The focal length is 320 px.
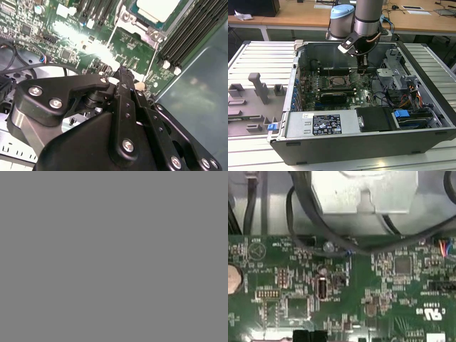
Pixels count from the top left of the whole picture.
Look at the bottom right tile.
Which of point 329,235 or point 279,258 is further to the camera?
point 279,258

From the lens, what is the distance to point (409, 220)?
24.3 centimetres

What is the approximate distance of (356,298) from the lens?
22.8 cm

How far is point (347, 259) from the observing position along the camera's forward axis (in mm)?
226

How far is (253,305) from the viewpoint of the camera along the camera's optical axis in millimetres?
218

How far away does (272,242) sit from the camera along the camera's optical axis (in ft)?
0.713

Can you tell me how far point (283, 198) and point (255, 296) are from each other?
0.244 feet

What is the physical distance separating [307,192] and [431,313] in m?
0.137

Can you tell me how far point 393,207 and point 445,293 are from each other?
11.4 centimetres

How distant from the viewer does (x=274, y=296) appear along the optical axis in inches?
8.64

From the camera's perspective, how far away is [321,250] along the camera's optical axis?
0.223 meters

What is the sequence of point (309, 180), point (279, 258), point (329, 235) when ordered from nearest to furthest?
point (309, 180) → point (329, 235) → point (279, 258)

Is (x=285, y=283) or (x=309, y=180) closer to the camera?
(x=309, y=180)

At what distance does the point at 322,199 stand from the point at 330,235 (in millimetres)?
35

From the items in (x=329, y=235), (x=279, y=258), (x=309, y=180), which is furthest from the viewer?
(x=279, y=258)

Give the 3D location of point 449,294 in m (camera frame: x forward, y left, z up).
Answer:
(0.238, -0.074, -0.026)

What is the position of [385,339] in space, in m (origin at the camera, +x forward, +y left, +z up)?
(0.233, -0.029, -0.057)

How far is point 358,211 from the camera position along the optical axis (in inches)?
5.64

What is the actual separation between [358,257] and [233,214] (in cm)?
9.7

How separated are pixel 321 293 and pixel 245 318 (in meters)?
0.057

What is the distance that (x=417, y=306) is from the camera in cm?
23.5

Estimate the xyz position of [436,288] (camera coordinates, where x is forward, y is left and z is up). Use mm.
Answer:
(233, -64, -21)
